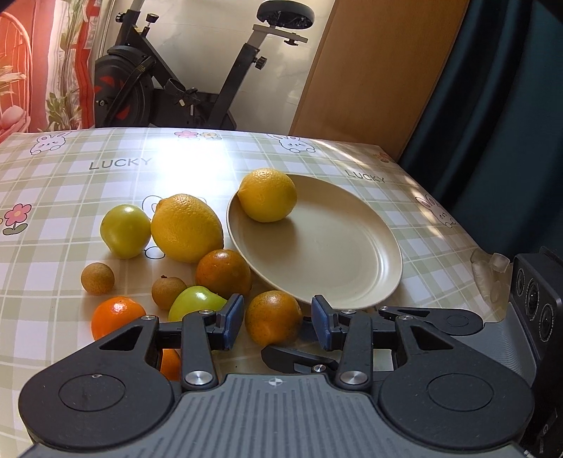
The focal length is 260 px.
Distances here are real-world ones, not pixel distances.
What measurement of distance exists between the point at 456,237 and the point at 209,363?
487 mm

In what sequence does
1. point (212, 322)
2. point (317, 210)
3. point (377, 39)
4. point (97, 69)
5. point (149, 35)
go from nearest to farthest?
point (212, 322) < point (317, 210) < point (377, 39) < point (97, 69) < point (149, 35)

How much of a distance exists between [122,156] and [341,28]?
1.805ft

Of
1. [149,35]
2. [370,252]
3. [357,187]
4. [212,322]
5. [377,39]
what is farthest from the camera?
[149,35]

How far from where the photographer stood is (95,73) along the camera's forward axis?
0.81 meters

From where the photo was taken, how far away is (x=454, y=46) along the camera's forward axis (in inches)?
16.20

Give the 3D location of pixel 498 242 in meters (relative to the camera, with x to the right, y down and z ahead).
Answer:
(0.465, 0.010, 0.402)

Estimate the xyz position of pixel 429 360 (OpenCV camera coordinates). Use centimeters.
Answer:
(4.5, 3.6, 6.2)

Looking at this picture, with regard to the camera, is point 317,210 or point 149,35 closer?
point 317,210

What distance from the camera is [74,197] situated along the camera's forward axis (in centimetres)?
23.8

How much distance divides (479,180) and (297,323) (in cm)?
52.4

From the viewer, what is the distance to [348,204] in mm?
330

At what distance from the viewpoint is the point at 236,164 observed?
0.37 m

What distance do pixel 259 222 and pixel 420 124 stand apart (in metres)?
0.57

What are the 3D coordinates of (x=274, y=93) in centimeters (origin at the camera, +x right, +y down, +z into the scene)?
(-0.3, -75.8, 123.8)

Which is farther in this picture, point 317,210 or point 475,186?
point 475,186

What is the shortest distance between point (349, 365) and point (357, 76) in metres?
0.67

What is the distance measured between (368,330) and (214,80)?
1385 mm

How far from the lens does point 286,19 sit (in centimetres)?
66.5

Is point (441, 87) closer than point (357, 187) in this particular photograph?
No

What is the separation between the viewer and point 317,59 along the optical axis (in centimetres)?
52.9

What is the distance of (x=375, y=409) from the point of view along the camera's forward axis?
0.159 feet

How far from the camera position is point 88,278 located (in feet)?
0.53
